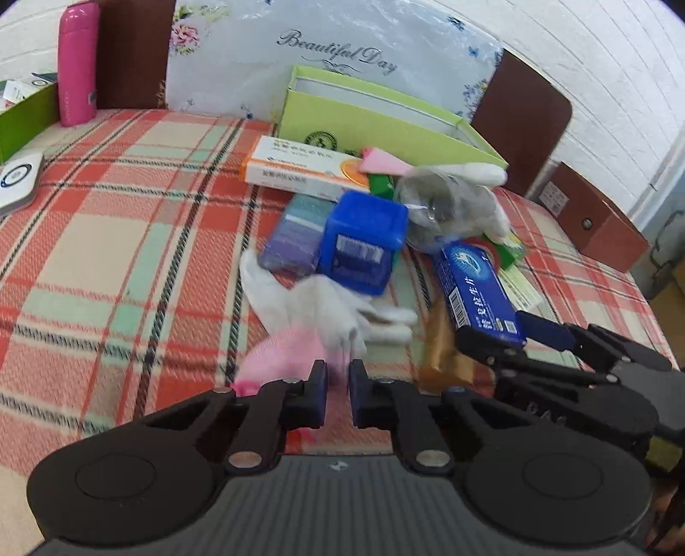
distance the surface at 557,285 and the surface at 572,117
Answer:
Looks like 0.389 metres.
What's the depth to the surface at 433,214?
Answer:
Roughly 0.258 metres.
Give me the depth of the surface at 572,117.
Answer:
The camera is 0.446 metres from the surface at 572,117.
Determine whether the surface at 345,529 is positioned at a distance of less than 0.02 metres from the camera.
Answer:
No.
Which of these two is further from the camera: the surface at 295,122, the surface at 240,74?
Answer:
Farther: the surface at 240,74
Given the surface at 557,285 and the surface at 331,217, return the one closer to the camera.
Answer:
Pretty sure it's the surface at 331,217.
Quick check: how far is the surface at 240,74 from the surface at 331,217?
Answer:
Looks like 0.328 metres.
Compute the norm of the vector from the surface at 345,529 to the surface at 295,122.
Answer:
That's roughly 0.329 metres.
